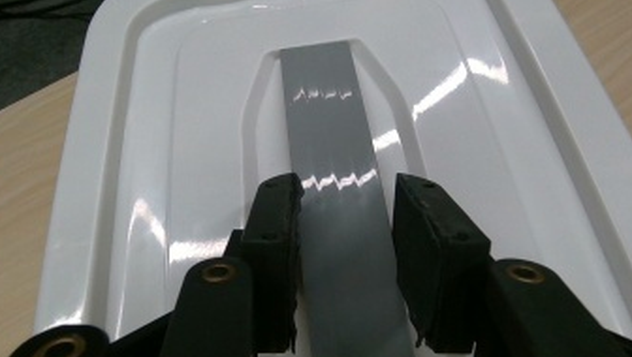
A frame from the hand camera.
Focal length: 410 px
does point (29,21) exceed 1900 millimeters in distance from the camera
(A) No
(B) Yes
(A) No
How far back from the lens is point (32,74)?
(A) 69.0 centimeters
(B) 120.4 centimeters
(B) 120.4 centimeters
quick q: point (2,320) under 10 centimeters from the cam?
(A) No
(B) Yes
(A) No
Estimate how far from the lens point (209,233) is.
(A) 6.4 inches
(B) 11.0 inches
(A) 6.4 inches
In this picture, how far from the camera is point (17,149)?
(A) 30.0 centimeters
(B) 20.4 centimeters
(A) 30.0 centimeters
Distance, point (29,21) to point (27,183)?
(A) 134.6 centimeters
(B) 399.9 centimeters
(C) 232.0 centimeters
(A) 134.6 centimeters
